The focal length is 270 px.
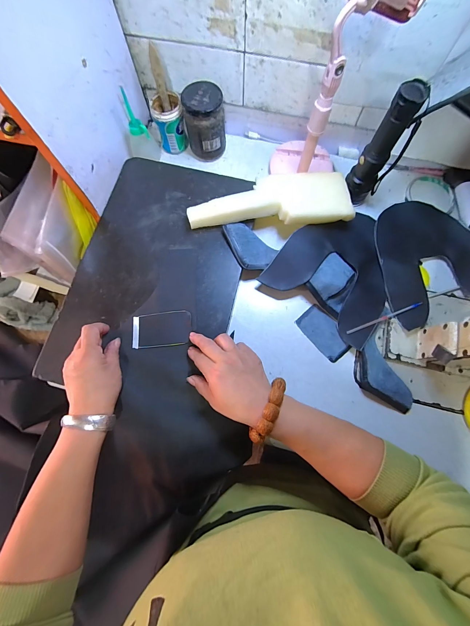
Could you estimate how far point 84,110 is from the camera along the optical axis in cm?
37.2

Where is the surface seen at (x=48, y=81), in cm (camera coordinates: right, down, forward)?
(-21.7, -27.0, 30.9)

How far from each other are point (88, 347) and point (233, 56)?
486 mm

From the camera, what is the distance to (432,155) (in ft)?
1.55

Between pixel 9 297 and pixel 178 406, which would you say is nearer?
pixel 178 406

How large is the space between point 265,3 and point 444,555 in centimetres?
62.5

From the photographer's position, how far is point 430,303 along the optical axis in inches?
16.01

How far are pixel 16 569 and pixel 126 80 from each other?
654 mm

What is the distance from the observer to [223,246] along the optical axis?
1.406 feet

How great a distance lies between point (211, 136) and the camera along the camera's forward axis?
0.45 m

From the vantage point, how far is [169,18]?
388mm

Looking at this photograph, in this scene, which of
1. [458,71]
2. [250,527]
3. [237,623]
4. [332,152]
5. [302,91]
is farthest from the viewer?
[332,152]

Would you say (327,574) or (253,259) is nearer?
(327,574)

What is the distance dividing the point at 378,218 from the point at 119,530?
634 mm

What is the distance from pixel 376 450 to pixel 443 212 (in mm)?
417

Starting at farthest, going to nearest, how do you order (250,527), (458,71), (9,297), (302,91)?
1. (9,297)
2. (302,91)
3. (458,71)
4. (250,527)

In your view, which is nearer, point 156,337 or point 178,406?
point 178,406

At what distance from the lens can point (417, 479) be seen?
269 millimetres

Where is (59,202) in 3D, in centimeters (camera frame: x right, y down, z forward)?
(-26.6, -16.8, 40.2)

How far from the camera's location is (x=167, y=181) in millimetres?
464

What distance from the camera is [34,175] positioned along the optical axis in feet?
1.24

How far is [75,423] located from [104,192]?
0.36 m

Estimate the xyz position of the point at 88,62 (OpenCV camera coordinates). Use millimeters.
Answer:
(-198, -340, 360)
